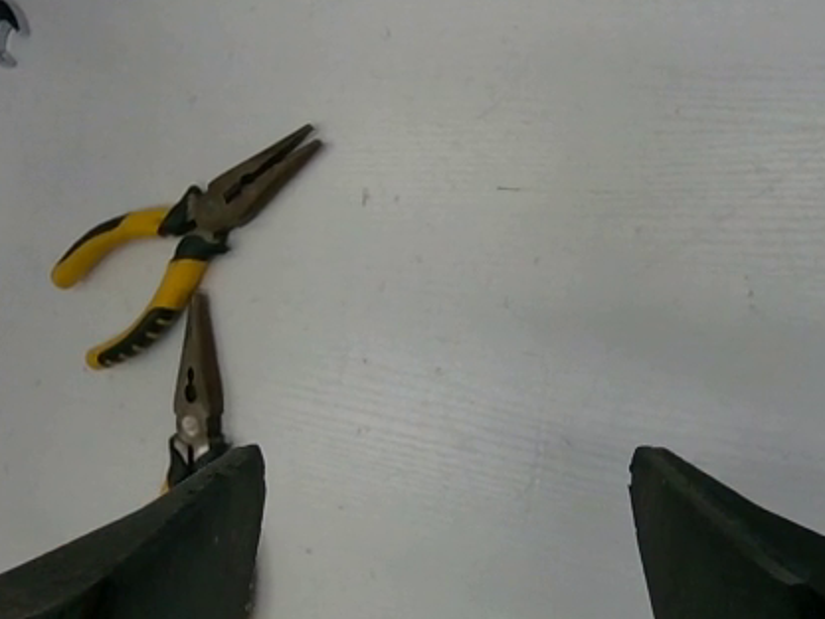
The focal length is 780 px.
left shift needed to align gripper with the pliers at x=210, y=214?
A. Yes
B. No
A
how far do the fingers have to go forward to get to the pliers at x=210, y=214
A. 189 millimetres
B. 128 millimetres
A
